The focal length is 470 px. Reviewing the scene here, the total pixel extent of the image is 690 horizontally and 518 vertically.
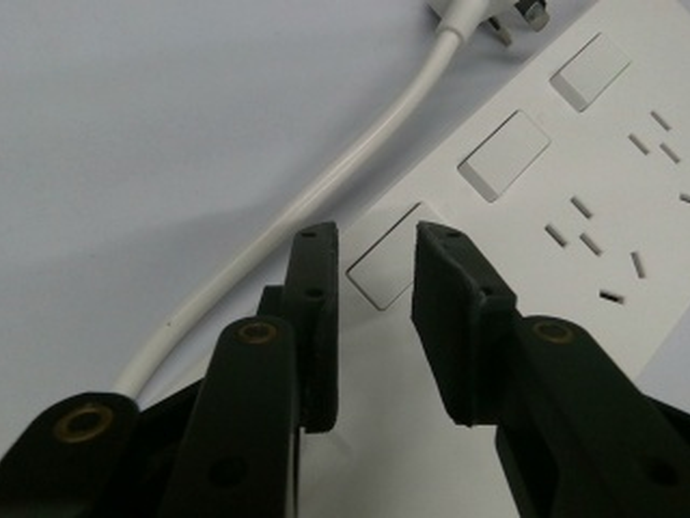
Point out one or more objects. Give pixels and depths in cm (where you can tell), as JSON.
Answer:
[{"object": "power strip", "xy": [578, 216], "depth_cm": 13.3}, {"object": "plug", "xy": [490, 18]}, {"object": "white cable", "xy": [320, 195]}]

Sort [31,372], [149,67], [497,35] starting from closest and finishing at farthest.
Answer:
[31,372] → [149,67] → [497,35]

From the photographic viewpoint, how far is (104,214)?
0.14m

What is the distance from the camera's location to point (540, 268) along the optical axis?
0.13 m

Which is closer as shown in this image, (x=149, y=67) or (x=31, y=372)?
(x=31, y=372)

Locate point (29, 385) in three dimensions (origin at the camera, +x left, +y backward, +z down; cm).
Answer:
(8.4, -12.4, 3.4)

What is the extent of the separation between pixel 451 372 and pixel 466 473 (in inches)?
1.11

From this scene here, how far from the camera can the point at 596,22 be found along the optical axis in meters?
0.15

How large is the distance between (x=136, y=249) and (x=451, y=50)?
112mm

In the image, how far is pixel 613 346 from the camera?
126mm

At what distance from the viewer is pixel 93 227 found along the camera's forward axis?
0.443 feet

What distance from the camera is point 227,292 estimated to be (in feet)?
0.45

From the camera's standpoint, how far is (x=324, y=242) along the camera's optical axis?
0.10 meters

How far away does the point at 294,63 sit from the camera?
0.515 ft

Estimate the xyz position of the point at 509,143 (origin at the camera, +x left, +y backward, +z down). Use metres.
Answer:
(-0.047, -0.134, -0.033)

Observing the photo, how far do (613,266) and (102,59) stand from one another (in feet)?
0.54

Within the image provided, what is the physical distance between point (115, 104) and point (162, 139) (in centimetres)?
1.8
